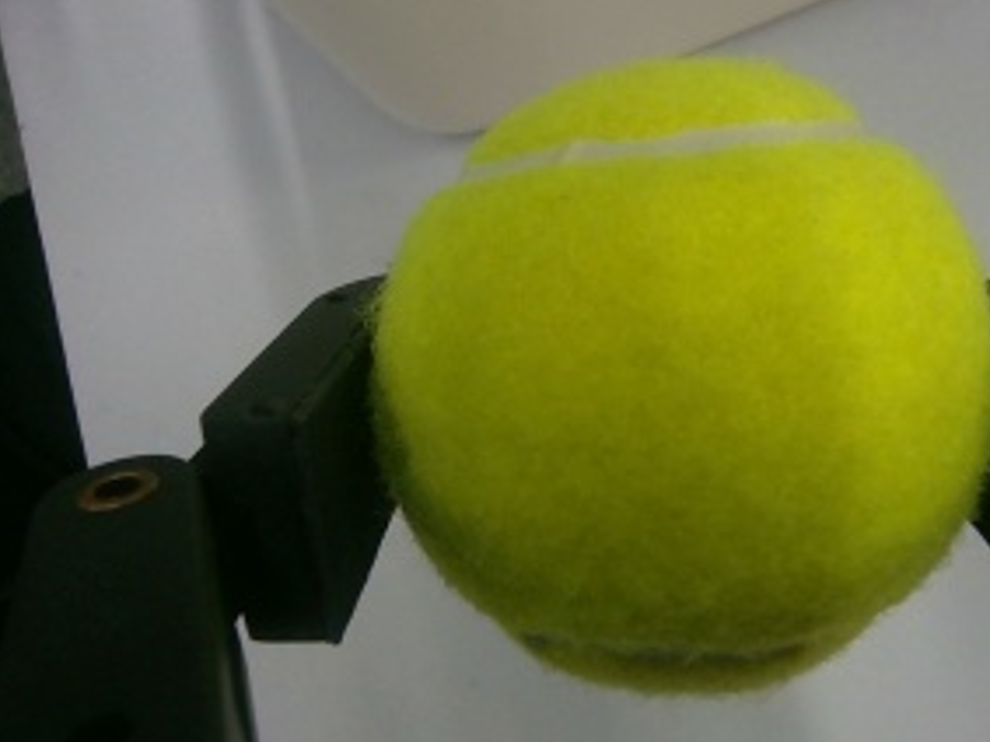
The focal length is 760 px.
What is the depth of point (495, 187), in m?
0.075
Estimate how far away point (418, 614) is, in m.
0.230
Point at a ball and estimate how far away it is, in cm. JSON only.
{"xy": [680, 313], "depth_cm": 6.6}
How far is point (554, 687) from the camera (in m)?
0.222
